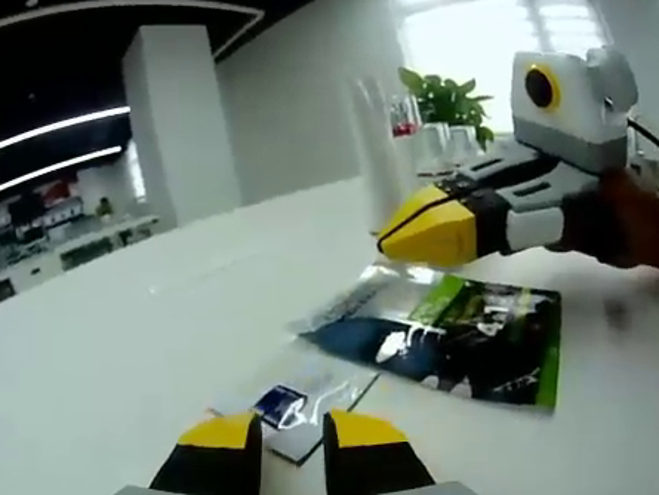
(1) How far back from the lens is the small sachet located at (279, 403)? Answer in meters. Just the number.
Solution: 0.14
(2) I want to know how far the green packet located at (473, 334) is from the camera. Answer in meters. Just the number.
Solution: 0.16
(3) What's the distance from my viewpoint to point (233, 426)? Answer in meters. Just the number.
Solution: 0.08
(4) Roughly how far is point (319, 54) from the green packet located at (473, 334) in the actual scene? Answer in meters. Just the number.
Solution: 3.16
(5) Measured from the camera, is point (301, 174) farther than point (188, 132)? Yes or no?
Solution: Yes.
